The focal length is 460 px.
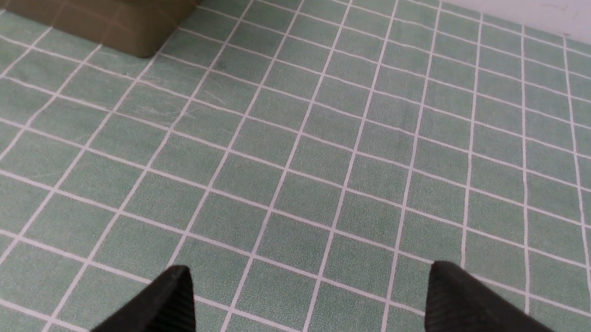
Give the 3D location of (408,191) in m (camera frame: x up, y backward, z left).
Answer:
(-0.020, -0.369, -0.090)

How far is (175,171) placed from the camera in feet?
1.136

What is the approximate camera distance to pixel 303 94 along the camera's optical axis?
1.371 ft

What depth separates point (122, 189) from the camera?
330mm

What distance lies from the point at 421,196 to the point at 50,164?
27.7cm

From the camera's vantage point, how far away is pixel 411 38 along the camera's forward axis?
494mm

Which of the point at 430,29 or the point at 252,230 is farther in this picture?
the point at 430,29

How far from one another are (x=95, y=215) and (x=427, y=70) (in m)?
0.333

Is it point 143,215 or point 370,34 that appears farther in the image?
point 370,34

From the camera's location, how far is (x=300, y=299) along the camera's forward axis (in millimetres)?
301

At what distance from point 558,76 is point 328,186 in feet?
0.996

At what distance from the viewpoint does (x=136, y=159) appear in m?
0.347

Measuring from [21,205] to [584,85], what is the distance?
0.529m

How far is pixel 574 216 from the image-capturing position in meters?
0.381

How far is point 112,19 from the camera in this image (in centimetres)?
37.1

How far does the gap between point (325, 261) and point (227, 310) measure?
2.95 inches

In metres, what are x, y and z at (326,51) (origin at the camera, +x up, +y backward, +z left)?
(0.113, -0.460, -0.031)

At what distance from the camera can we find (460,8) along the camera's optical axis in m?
0.543

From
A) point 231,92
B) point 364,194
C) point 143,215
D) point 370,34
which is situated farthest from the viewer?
point 370,34

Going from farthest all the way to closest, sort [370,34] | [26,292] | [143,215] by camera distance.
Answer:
1. [370,34]
2. [143,215]
3. [26,292]

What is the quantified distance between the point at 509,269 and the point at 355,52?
24.8cm

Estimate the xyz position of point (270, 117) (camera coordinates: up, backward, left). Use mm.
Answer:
(41, -395, 21)

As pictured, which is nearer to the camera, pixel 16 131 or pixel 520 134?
pixel 16 131
